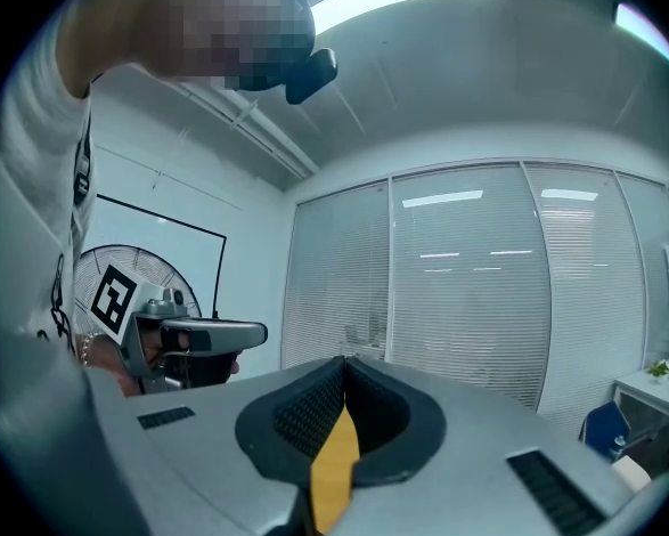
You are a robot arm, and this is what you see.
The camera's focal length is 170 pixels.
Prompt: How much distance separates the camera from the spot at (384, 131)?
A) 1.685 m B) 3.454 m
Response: A) 1.685 m

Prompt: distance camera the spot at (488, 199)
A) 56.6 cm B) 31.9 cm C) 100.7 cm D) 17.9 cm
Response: C) 100.7 cm

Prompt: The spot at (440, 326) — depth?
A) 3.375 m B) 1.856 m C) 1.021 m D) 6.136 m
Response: C) 1.021 m

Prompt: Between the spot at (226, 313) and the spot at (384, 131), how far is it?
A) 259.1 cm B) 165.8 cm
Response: A) 259.1 cm

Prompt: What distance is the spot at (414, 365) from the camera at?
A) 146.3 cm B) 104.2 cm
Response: B) 104.2 cm

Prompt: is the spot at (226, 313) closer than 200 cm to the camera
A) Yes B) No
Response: A) Yes

